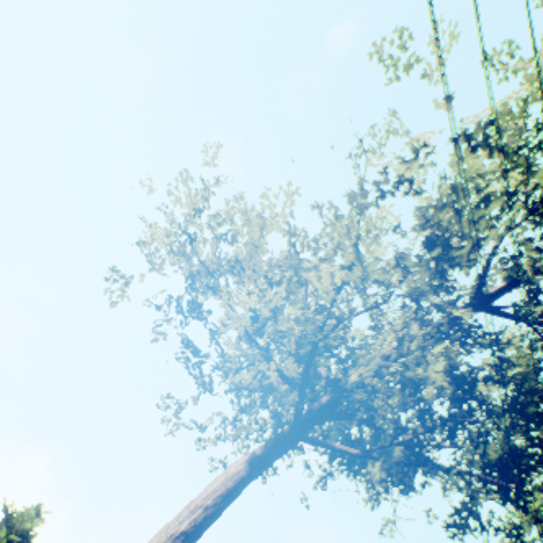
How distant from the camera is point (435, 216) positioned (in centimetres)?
836

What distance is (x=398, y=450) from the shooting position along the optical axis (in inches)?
362

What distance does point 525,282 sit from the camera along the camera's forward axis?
8253 millimetres

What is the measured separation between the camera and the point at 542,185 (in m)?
11.5

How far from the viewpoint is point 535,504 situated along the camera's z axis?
1221 cm

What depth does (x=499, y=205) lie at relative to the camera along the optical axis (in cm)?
974
